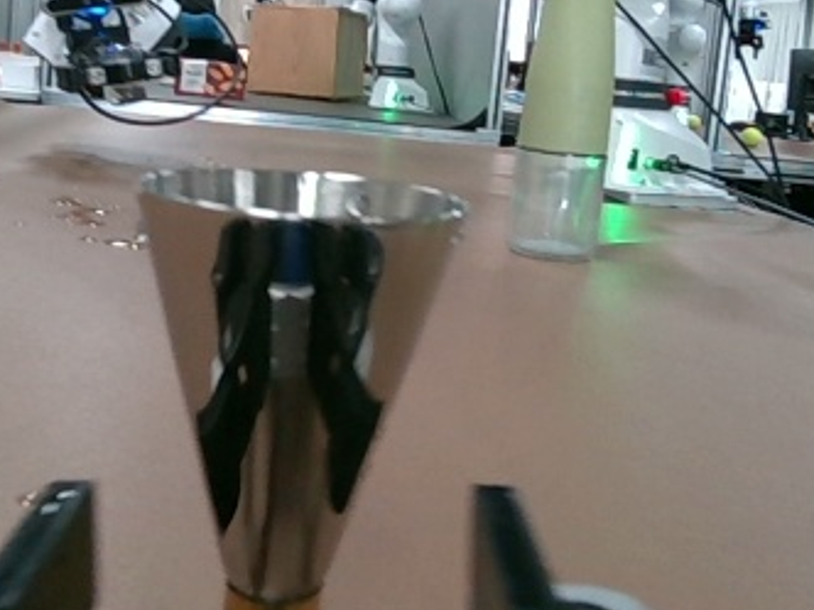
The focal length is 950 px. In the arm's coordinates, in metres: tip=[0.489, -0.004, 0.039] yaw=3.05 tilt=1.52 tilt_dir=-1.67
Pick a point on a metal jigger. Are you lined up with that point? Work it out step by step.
Metal jigger: at (295, 278)
Going straight down, the gripper lands at: (284, 523)
Error right in the picture ≈ 0.001 m
Error up in the picture ≈ -0.042 m (measured in the arm's xy plane; from this camera angle, the point appears above the landing spot)
Picture right, in the arm's axes = (cos(yaw), sin(yaw)) = (cos(3.05), sin(3.05)) = (-0.996, 0.091)
Picture up, in the arm's axes = (-sin(yaw), cos(yaw)) = (-0.091, -0.996)
Move = error right × picture right + error up × picture up = 0.001 × (-0.996, 0.091) + (-0.042) × (-0.091, -0.996) = (0.003, 0.042) m
Goal = tip + move = (0.489, -0.004) + (0.003, 0.042) = (0.492, 0.038) m
Distance to move = √(0.003² + 0.042²) = 0.042 m
Lined up (within 0.02 m)? 0.042 ≥ 0.02, so no
